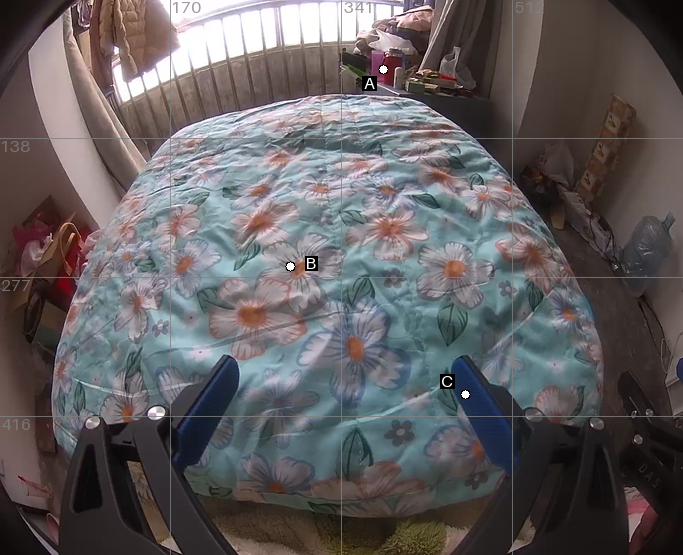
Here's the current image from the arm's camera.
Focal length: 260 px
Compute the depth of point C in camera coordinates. 0.096 meters
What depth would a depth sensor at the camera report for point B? 0.198 meters
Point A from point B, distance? 1.142 meters
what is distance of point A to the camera 0.830 meters
